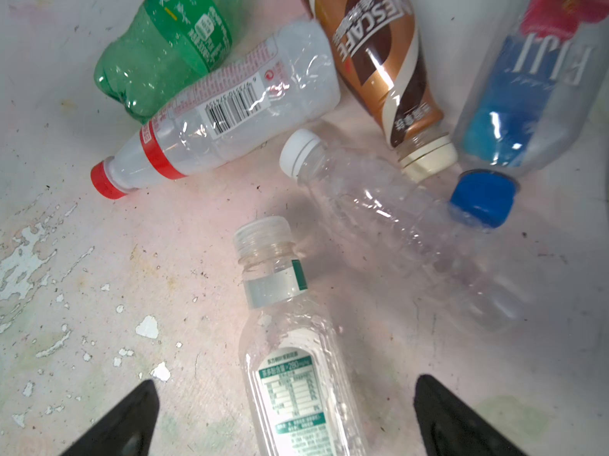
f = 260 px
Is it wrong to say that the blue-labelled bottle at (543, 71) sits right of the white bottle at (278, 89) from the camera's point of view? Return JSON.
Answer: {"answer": "no"}
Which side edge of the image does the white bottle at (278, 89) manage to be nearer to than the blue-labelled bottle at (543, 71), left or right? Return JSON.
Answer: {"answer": "left"}
